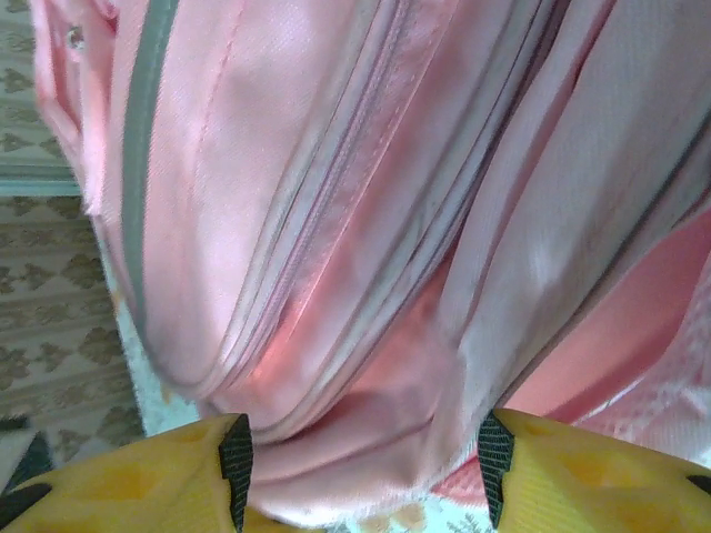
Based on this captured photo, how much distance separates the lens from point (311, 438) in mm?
139

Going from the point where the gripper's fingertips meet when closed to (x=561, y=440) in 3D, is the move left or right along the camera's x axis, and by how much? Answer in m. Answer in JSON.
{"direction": "right", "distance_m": 0.034}

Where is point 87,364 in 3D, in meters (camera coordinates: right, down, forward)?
(-0.456, 0.166, 0.721)

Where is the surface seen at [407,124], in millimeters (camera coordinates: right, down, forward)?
(11, -32, 97)

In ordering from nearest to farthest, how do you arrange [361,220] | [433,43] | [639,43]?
[639,43], [433,43], [361,220]

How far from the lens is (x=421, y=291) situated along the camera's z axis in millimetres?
112

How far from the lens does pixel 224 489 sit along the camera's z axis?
77 millimetres

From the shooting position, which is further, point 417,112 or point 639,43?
point 417,112

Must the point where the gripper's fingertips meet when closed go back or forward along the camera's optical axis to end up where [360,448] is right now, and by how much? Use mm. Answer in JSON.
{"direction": "forward", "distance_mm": 34}

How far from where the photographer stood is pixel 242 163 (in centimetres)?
11.7

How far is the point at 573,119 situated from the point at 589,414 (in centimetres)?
6.7

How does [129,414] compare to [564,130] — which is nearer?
[564,130]

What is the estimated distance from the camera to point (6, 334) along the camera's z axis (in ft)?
2.205

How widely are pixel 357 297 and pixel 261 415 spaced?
64 millimetres

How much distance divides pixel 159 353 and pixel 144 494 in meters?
0.130

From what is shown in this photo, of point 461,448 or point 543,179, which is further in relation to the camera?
point 461,448

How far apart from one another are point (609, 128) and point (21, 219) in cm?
92.5

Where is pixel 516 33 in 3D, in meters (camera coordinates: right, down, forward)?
(0.030, -0.044, 0.081)

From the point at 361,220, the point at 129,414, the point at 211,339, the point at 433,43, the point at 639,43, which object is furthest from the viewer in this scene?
the point at 129,414

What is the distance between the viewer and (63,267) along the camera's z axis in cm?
75.7

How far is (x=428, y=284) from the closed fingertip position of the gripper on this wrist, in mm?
39

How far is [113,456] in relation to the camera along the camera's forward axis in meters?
0.071

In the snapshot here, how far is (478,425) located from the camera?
95 mm

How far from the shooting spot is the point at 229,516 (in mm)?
80

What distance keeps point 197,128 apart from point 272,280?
0.048m

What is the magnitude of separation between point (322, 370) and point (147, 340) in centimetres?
9.7

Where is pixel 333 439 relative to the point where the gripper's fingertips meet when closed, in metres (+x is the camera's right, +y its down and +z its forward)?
(-0.009, 0.018, 0.040)
